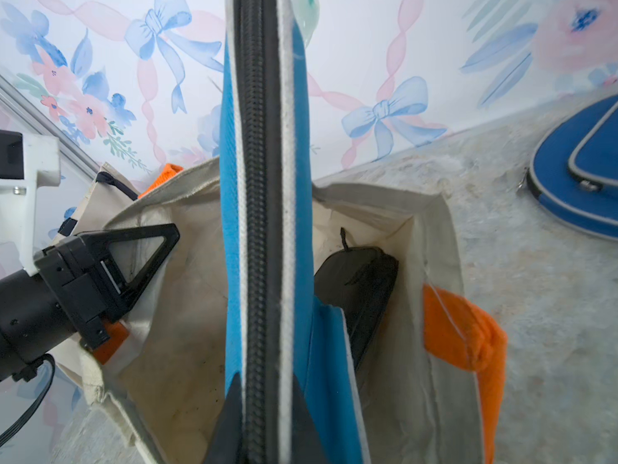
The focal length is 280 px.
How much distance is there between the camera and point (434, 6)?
0.39 metres

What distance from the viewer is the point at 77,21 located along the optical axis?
42.8 cm

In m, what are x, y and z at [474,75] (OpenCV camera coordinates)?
(0.236, -0.212, 0.439)

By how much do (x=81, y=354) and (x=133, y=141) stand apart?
1.720 ft

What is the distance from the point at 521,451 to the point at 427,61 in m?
0.44

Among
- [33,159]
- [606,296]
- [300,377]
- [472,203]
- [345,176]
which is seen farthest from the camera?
[345,176]

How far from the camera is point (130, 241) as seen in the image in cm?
24.3

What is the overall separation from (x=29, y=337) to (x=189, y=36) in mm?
447

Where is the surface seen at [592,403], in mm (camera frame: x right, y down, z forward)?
(237, 134, 273)

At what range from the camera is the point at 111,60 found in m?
0.47

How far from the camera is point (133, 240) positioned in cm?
24.6

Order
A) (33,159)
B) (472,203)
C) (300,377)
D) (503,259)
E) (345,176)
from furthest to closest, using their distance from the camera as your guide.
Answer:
(345,176) → (472,203) → (503,259) → (33,159) → (300,377)

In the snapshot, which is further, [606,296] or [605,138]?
[605,138]

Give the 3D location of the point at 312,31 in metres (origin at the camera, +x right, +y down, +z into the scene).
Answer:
(0.002, -0.277, 0.416)

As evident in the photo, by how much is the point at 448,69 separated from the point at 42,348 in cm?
56.1

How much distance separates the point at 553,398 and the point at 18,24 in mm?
897

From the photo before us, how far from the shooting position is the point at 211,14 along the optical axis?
41.0 centimetres

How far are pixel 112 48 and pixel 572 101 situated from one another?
73.1 centimetres

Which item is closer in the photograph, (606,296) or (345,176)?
(606,296)

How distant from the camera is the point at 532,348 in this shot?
310 mm

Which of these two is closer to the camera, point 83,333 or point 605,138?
point 83,333

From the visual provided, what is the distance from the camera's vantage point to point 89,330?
197 mm

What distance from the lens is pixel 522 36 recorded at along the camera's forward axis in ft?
1.32
